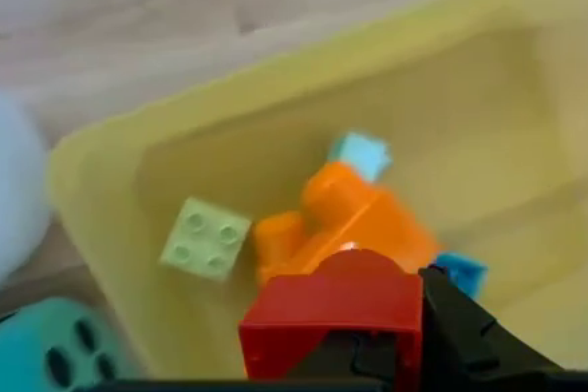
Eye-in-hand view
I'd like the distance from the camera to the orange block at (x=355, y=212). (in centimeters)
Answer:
Approx. 17.7 centimeters
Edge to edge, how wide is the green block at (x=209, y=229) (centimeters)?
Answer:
Approx. 3.2 centimeters
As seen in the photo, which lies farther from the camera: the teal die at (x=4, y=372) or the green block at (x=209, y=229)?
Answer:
The green block
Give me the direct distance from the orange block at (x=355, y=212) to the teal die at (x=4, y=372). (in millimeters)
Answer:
Approx. 137 millimeters
